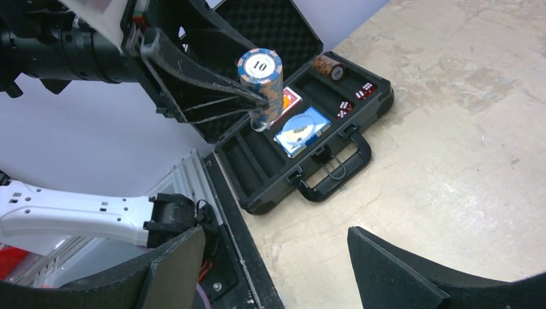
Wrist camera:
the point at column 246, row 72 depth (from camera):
26.4cm.
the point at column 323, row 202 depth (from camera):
49.1cm.
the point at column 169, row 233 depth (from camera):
45.1cm.
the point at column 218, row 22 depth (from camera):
25.7cm.
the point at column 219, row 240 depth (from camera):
55.1cm.
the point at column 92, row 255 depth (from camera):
75.6cm.
